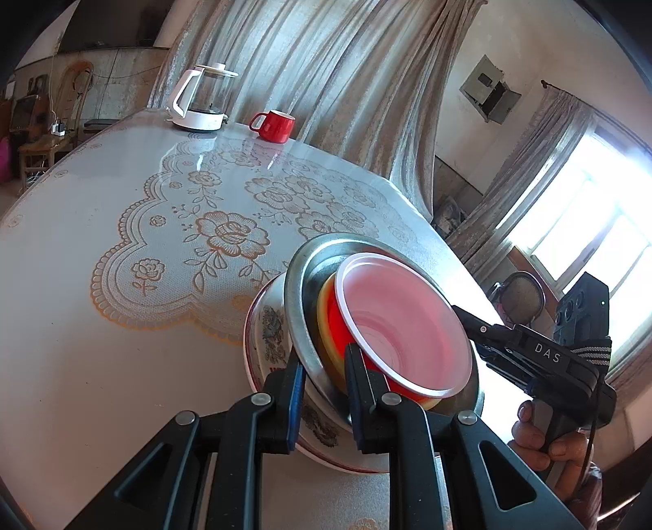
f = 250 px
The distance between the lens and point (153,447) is 48 millimetres.
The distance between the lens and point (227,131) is 545 millimetres.
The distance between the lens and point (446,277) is 509 millimetres.
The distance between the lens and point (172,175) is 300 millimetres.
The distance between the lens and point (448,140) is 2011 millimetres.
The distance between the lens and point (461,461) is 50 millimetres.
